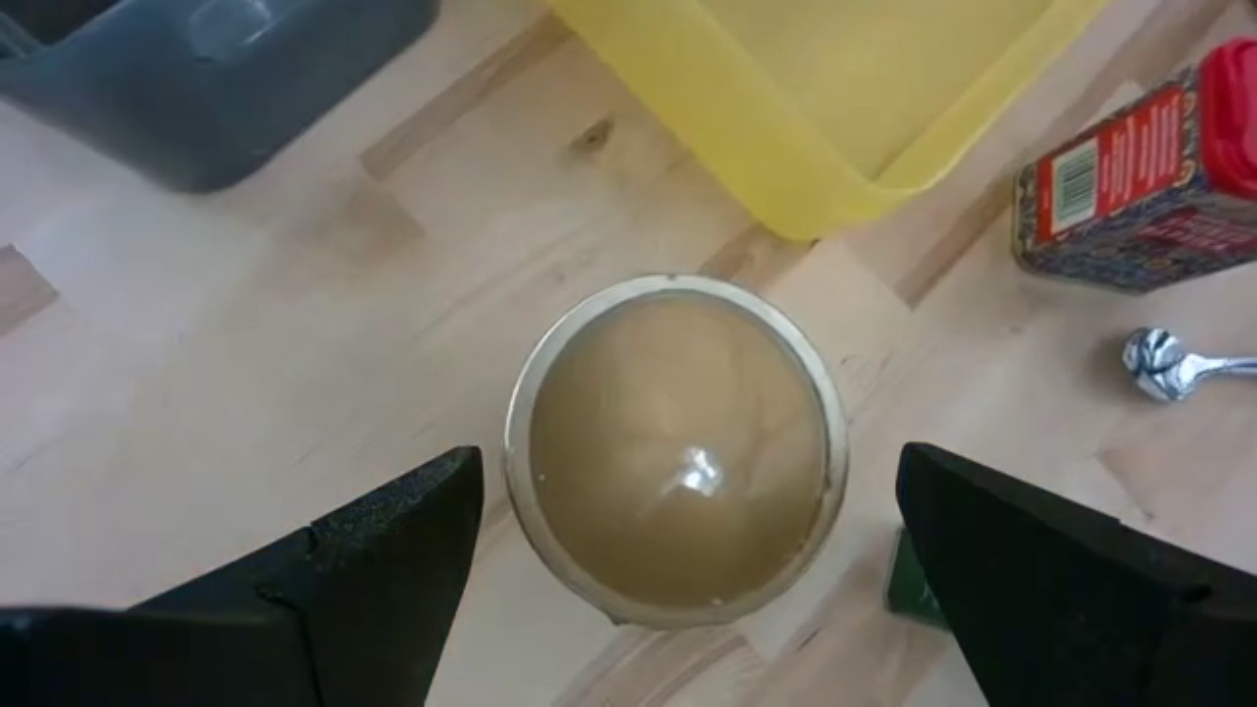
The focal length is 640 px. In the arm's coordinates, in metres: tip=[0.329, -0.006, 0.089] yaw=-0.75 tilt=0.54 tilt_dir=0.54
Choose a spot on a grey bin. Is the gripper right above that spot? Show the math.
Grey bin: pixel (185, 81)
Spot straight below the gripper: (615, 469)
Error right in the picture ≈ -0.118 m
Error up in the picture ≈ 0.099 m
Picture right, in the arm's axes = (cos(yaw), sin(yaw)) = (cos(-0.75), sin(-0.75)) = (0.732, -0.682)
Picture up, in the arm's axes = (-sin(yaw), cos(yaw)) = (0.682, 0.732)
Move = error right × picture right + error up × picture up = -0.118 × (0.732, -0.682) + 0.099 × (0.682, 0.732) = (-0.019, 0.153) m
New position = tip + move = (0.329, -0.006) + (-0.019, 0.153) = (0.310, 0.147) m
Distance to move = √((-0.019)² + 0.153²) = 0.154 m
Lined up (within 0.02 m)? 0.154 ≥ 0.02, so no
